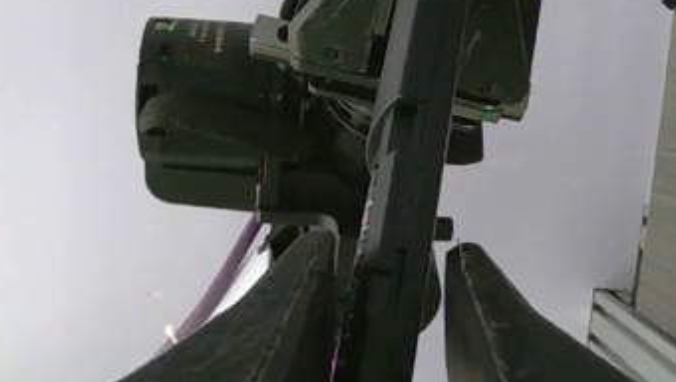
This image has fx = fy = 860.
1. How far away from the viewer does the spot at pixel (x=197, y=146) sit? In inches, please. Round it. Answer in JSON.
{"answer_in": 13}
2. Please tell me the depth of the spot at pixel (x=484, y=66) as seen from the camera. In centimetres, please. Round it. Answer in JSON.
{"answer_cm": 21}
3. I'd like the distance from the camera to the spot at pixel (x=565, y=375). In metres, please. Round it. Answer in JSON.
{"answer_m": 0.09}
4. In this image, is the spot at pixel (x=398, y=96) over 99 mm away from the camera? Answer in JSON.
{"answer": true}
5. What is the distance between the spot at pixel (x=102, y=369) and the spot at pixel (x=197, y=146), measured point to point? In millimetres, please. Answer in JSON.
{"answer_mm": 505}
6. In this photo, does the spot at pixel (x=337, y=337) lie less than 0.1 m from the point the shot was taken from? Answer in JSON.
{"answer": false}
